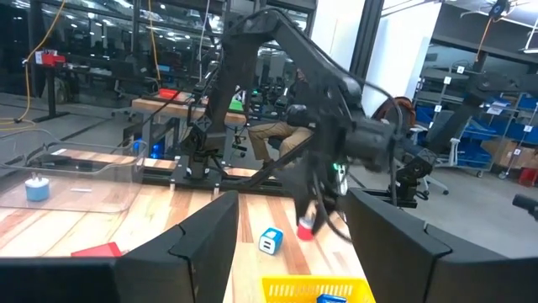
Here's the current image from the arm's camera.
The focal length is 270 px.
[INFO] the blue block @ column 271, row 236 distance (gripper tips): 40.1 cm
[INFO] claw alignment to the red block @ column 107, row 249: left: 24.7 cm and down: 20.6 cm
[INFO] the red block @ column 107, row 249 approach depth from the fingertips: 22.1 cm
